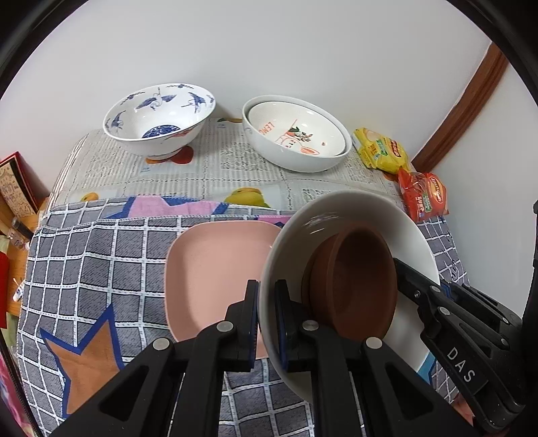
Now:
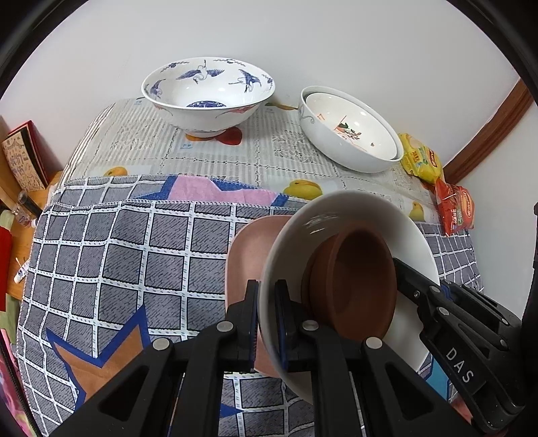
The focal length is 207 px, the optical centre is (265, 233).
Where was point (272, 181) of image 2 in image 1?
[217, 192]
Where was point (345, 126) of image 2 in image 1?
[296, 130]
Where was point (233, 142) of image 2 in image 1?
[185, 161]
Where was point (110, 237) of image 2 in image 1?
[85, 251]
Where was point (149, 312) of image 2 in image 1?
[115, 309]
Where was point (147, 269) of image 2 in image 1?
[113, 274]
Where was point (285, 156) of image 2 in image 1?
[231, 167]
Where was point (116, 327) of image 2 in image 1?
[91, 322]
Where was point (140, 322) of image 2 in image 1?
[109, 317]
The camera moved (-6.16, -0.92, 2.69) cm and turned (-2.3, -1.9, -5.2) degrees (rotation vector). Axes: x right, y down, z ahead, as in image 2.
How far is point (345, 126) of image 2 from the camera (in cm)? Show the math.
Same point in image 1: (296, 130)
Lens distortion: too large to triangulate
Depth: about 34.5 cm
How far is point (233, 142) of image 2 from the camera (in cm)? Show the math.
Same point in image 1: (185, 161)
Lens distortion: too large to triangulate
Depth: about 27.3 cm
